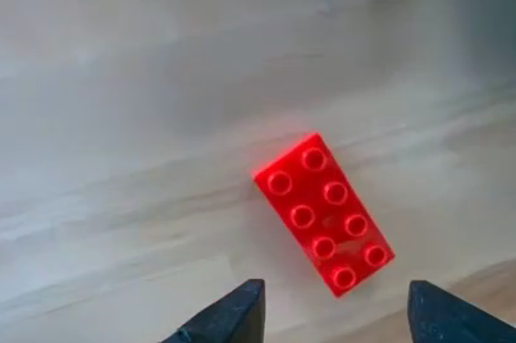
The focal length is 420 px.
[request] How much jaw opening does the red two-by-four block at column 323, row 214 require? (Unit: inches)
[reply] ~1.2 in
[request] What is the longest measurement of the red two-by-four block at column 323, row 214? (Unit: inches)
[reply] ~2.5 in
